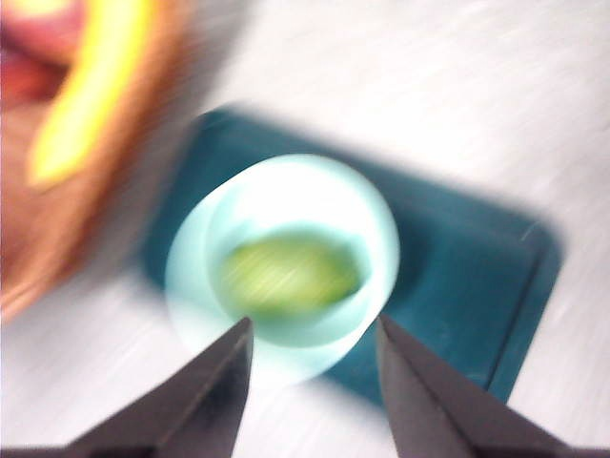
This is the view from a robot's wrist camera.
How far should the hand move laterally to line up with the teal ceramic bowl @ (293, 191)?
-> 1.3 cm to the left
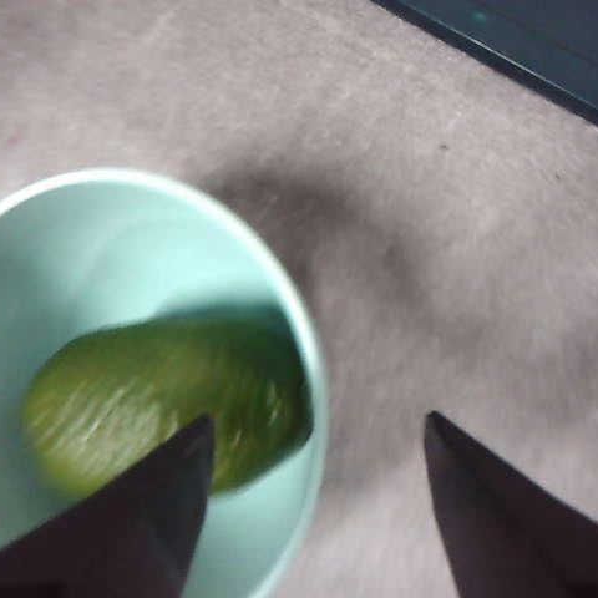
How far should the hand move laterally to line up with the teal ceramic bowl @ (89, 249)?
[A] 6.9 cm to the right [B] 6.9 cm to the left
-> B
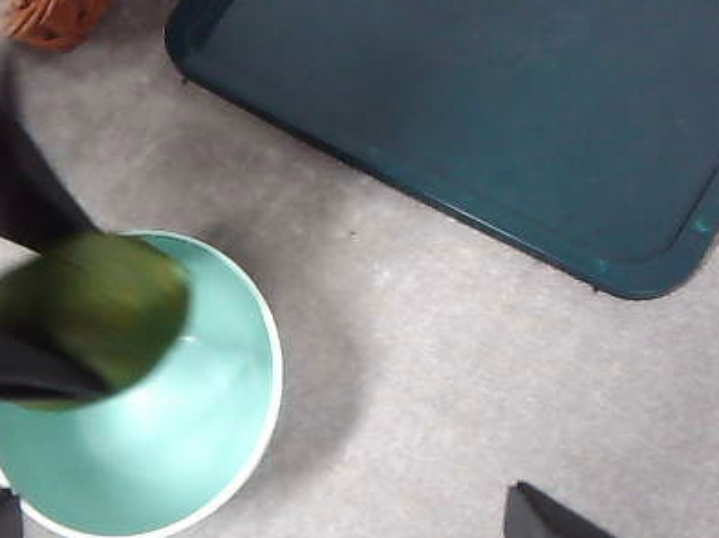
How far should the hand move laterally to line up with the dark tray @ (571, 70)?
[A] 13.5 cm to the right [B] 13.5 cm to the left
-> A
